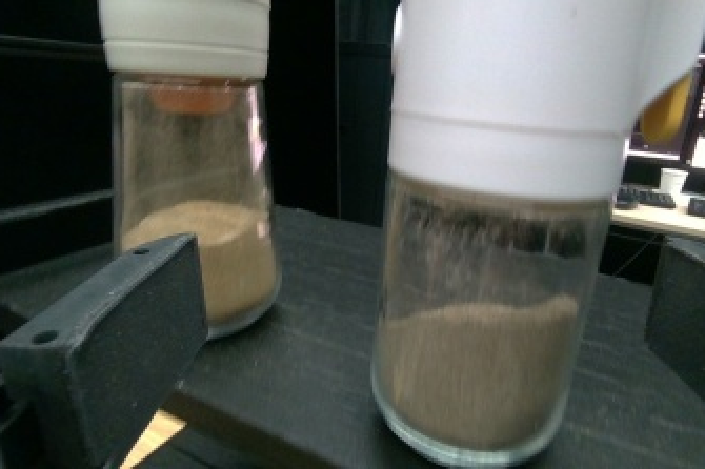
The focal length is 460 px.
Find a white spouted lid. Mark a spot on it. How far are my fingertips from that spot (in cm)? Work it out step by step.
Where the fingertips would meet: pixel (418, 243), depth ≈ 11.2 cm
White spouted lid: pixel (184, 11), depth ≈ 14.0 cm
Ahead = object depth - fingertip depth = 14.0 - 11.2 = 2.8 cm
Right of the fingertips ≈ -7.0 cm
Down from the fingertips ≈ -7.0 cm
Distance = √(ahead² + right² + down²) = √(2.8² + (-7.0)² + (-7.0)²) = 10.3 cm
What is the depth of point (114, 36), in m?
0.14
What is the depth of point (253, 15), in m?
0.16
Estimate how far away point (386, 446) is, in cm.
13.9
